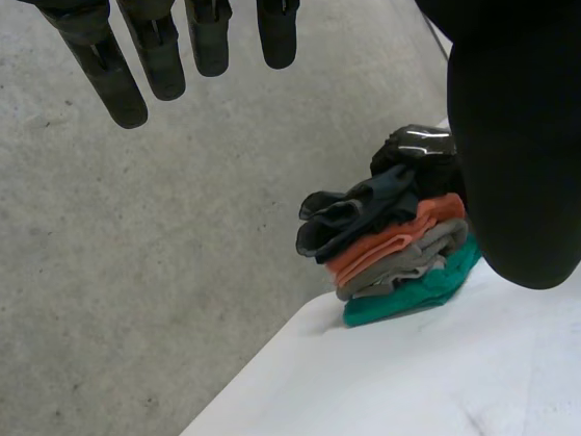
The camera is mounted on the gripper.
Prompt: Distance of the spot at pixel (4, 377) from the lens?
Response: Somewhere near 0.543 m.

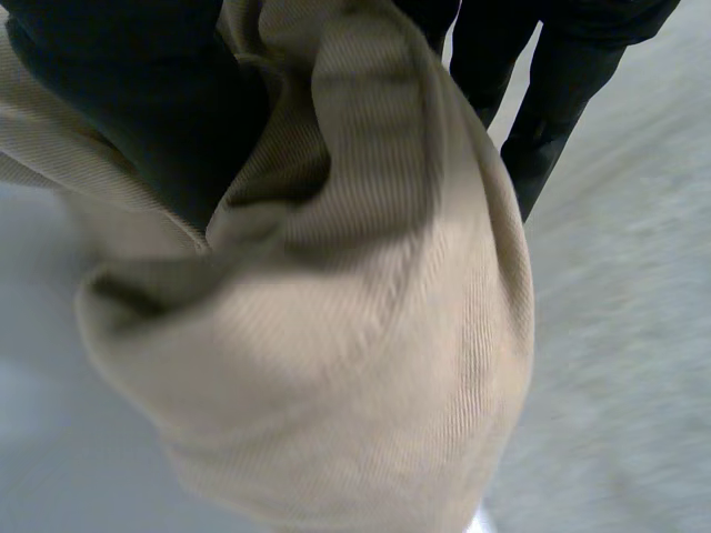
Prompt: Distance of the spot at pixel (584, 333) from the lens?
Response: Somewhere near 0.533 m.

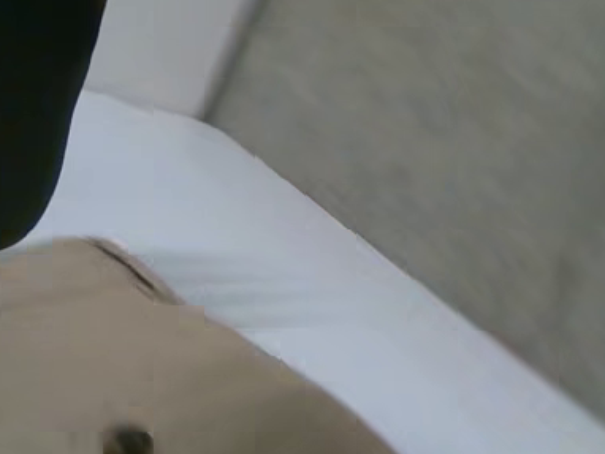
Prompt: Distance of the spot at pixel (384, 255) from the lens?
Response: Somewhere near 0.787 m.

